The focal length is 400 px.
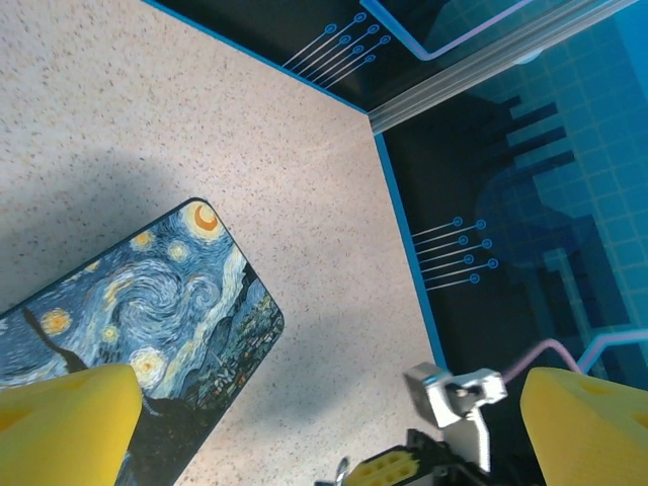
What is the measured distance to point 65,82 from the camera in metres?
0.318

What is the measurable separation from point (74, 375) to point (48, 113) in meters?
0.296

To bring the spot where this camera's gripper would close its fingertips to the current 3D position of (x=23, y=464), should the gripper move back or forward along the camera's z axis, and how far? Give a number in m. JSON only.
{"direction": "back", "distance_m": 0.032}

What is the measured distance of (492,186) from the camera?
2.334ft

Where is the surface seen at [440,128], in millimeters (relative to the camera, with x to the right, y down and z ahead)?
(229, -224, 768)

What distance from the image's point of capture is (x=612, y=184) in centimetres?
60.6

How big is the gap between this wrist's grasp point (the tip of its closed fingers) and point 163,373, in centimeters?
17.8

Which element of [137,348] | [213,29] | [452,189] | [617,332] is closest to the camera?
[137,348]

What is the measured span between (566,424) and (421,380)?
0.788 ft

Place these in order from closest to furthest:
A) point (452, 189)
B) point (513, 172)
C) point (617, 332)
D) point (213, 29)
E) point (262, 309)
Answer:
point (262, 309) < point (213, 29) < point (617, 332) < point (513, 172) < point (452, 189)

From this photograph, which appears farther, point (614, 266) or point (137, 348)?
point (614, 266)

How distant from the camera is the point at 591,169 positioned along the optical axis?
0.622 m

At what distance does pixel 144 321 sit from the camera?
23.5 centimetres

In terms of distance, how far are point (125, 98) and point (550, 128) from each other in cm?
64.0

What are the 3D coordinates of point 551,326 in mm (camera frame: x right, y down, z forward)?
(380, 140, 653)

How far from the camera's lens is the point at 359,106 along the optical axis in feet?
2.561

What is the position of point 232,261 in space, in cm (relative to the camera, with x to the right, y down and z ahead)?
(-7.0, 1.5, 30.3)

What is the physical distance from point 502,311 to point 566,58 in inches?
17.24

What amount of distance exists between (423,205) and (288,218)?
0.387 metres

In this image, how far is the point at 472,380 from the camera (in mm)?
295

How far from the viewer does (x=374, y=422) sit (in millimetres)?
510

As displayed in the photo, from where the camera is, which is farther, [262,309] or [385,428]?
[385,428]

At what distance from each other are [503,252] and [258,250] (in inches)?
18.57

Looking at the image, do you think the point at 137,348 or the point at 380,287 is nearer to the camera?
the point at 137,348

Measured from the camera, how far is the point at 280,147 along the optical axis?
526 millimetres

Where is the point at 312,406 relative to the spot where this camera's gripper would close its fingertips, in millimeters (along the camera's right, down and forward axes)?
(-14, 146, 338)

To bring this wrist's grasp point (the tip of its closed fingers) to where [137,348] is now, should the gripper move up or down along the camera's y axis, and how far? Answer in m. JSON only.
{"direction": "down", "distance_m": 0.028}
